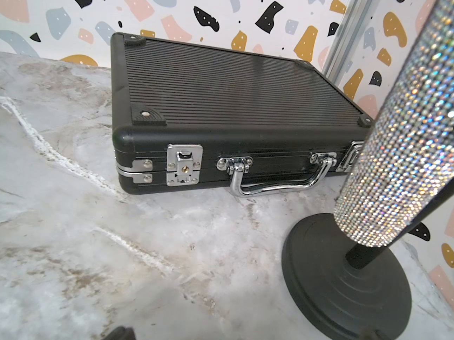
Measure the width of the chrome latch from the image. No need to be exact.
3 cm
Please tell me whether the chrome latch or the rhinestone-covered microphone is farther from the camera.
the chrome latch
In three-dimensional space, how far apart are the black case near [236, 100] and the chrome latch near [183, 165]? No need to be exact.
9 cm
